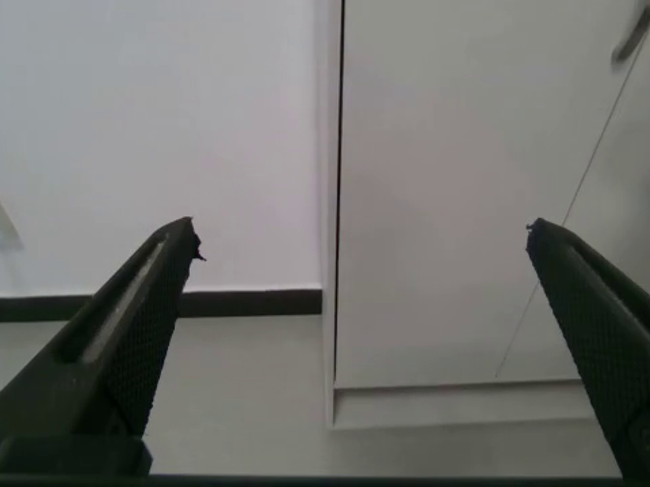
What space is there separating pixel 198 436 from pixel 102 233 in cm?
40.3

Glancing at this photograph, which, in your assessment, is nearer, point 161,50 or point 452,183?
point 452,183

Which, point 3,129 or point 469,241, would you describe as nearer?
point 469,241

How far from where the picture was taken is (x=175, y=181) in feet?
2.458

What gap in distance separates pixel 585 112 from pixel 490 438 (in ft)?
1.959

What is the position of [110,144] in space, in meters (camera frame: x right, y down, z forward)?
(-0.341, -0.158, 0.701)

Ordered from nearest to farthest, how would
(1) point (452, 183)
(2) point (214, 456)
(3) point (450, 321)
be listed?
(1) point (452, 183) → (3) point (450, 321) → (2) point (214, 456)

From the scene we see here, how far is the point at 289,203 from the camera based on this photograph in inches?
30.89

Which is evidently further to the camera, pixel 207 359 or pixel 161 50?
pixel 207 359

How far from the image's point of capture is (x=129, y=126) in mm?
686

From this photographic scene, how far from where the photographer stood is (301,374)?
85.6 centimetres

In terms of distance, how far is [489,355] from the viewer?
653 millimetres

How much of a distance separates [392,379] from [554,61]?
1.570ft

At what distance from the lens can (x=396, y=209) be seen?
1.517 feet

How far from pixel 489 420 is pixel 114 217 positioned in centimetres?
76.8

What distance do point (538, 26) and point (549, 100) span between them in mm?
70

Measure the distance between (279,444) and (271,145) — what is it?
509 mm

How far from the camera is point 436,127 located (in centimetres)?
40.8

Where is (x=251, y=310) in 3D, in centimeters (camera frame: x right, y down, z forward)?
(-15.9, 14.2, 94.0)

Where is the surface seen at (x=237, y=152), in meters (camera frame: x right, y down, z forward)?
(-0.143, -0.149, 0.721)

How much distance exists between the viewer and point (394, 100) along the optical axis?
387 millimetres

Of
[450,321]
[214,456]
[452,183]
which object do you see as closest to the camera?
[452,183]

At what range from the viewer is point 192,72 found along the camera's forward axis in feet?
2.110
